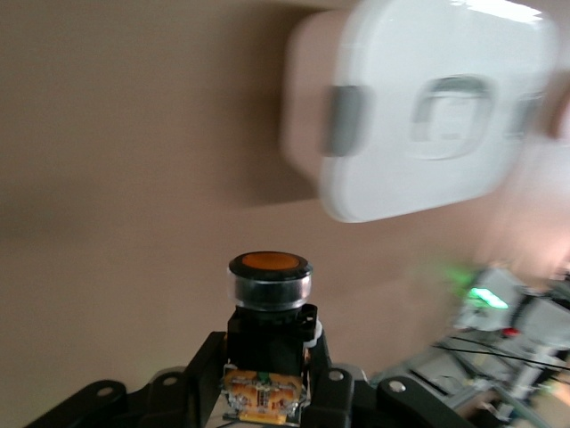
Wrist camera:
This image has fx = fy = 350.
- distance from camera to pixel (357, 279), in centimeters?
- 70.7 cm
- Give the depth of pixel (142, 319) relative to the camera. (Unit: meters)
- 0.483 m
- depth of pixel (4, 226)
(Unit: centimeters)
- 35.0 cm
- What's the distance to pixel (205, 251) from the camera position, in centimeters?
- 48.6 cm
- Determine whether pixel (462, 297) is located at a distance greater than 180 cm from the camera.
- No
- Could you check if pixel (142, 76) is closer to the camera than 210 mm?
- No
